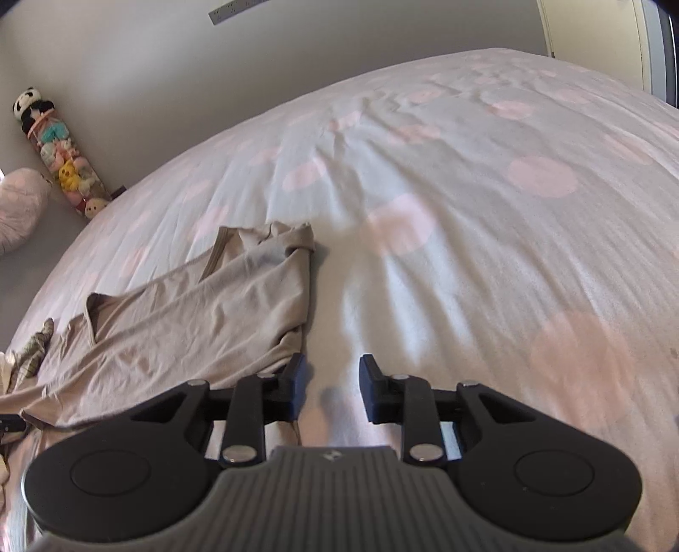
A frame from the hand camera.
**So how far away from us is the surface at (318, 40) in this picture? Roughly is fine. Tell me briefly.**
That's 1.29 meters.

**What's the depth to the bedsheet at (467, 212)? Roughly is fine. Tell me briefly.**
That's 0.22 meters.

**what is distance of the surface at (277, 116) to the camera
Roughly is fine. Tell me briefly.**
0.73 meters, roughly.

**If you measured straight from the surface at (374, 250) to the surface at (576, 340) with a ruler, what would you get? Roughly is fine. Tell me briefly.**
Around 0.15 meters, point to point.

**Please give distance of the bedsheet at (467, 212) from the surface at (318, 40). Roughly is fine. Tell me briefly.**
The distance is about 1.62 meters.

